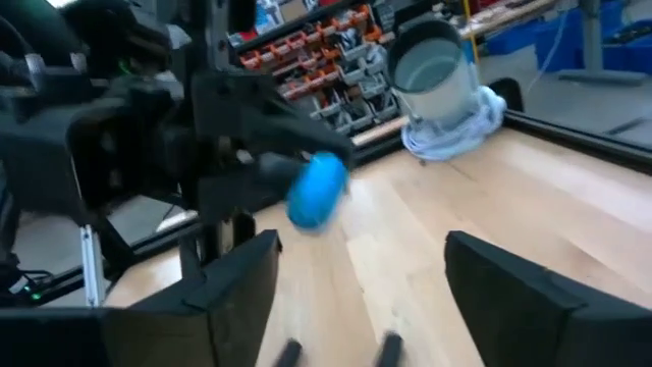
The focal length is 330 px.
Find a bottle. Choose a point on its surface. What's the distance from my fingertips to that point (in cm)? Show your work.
Where the fingertips would meet: at (360, 242), depth ≈ 10.9 cm
Bottle: at (317, 191), depth ≈ 12.6 cm
Forward = object depth − fingertip depth = 12.6 − 10.9 = 1.7 cm
Right of the fingertips ≈ -1.5 cm
Down from the fingertips ≈ -1.7 cm
Straight-line distance = √(forward² + right² + down²) = √(1.7² + (-1.5)² + (-1.7)²) = 2.8 cm
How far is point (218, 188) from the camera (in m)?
0.17
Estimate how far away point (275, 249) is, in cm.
10.1
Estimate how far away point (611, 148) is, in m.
0.35
